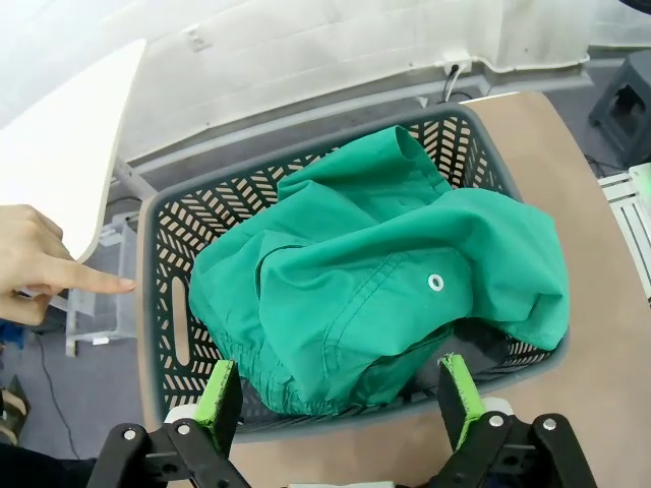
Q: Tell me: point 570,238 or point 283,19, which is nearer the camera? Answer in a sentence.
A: Out of point 570,238 and point 283,19, closest to the camera is point 570,238.
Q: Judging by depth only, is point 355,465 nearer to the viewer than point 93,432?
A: yep
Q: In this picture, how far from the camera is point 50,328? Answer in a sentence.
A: Point 50,328 sits 1.519 m from the camera.
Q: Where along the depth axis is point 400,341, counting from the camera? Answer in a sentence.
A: In this image, the depth of point 400,341 is roughly 0.202 m.
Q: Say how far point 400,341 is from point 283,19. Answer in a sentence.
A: Between point 400,341 and point 283,19, the distance is 1.355 m.
